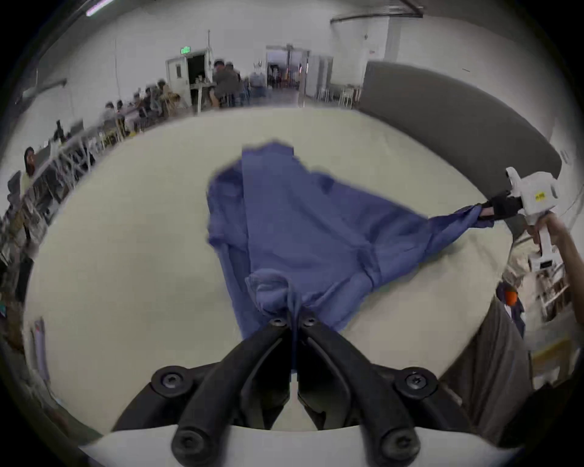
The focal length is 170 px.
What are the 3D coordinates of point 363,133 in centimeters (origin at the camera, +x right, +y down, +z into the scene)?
(32.8, -46.0, 66.7)

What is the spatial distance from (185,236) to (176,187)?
17.2cm

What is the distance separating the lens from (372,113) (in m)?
1.046

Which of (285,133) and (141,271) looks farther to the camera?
(285,133)

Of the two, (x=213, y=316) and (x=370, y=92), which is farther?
(x=370, y=92)

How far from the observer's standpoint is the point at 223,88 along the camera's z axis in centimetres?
259.3

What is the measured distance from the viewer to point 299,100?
4685mm

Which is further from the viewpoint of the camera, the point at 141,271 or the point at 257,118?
the point at 257,118

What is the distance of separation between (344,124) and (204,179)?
0.760 m

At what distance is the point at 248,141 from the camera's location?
512mm

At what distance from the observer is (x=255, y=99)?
4.462 metres

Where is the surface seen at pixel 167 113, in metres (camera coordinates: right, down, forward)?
(-3.369, -3.256, 3.109)

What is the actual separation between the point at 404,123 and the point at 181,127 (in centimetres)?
136.6

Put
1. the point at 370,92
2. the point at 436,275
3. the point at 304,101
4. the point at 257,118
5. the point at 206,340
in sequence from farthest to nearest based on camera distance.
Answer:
the point at 304,101 > the point at 370,92 > the point at 257,118 > the point at 436,275 > the point at 206,340

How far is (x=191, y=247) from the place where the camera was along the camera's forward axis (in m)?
0.233

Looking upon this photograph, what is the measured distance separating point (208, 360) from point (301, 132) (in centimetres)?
71.0

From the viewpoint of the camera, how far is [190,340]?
150 millimetres

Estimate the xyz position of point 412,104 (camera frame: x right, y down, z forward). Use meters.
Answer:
(0.750, -0.805, 0.701)

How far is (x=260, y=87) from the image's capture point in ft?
13.907

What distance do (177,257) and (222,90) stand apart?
4.081 metres

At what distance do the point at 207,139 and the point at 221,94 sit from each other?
3.560m

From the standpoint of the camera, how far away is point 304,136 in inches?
21.93

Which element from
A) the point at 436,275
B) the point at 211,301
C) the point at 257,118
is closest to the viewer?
the point at 211,301
